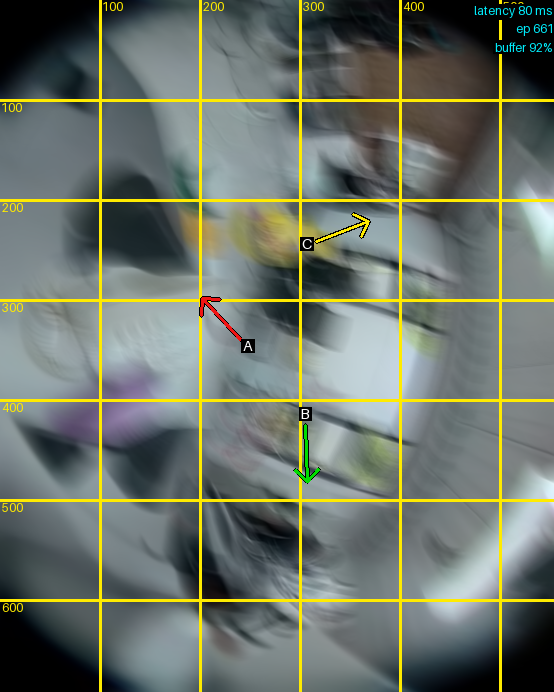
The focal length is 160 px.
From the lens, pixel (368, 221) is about 6.6 feet away.
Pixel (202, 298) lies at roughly 0.7 feet from the camera.
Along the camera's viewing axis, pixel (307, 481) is 6.0 feet out.
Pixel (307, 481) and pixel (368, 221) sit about 13.1 feet from each other.
